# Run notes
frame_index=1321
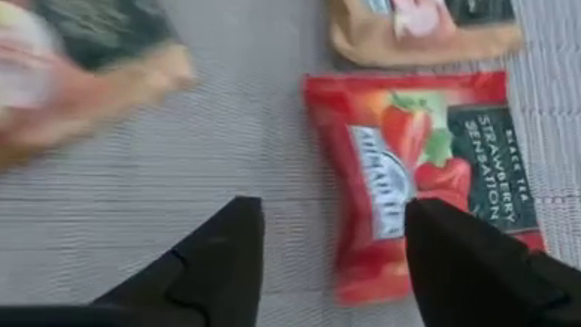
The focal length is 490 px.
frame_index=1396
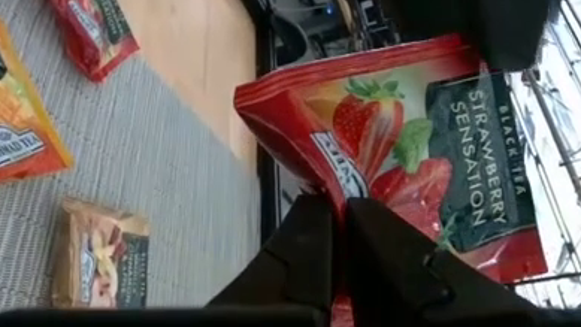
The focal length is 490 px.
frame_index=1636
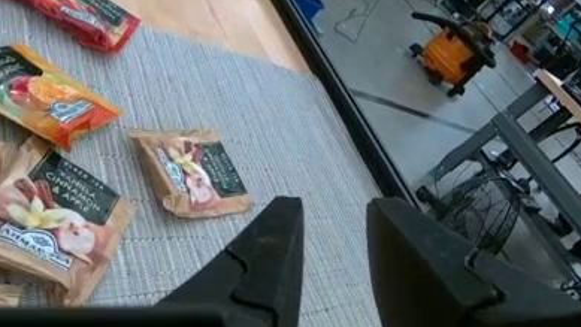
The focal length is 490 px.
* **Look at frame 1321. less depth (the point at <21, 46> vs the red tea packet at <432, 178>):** the point at <21, 46>
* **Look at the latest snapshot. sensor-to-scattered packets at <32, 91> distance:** 26 centimeters
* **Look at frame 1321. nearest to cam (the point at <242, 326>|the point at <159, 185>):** the point at <242, 326>
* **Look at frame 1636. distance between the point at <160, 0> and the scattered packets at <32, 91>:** 20 centimeters
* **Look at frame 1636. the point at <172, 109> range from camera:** 34 centimeters
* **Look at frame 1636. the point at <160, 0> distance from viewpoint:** 42 centimeters
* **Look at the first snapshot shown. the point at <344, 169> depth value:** 13 centimeters
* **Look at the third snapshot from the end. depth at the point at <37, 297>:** 11 centimeters
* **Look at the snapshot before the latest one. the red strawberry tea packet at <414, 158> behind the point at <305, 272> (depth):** 5 centimeters
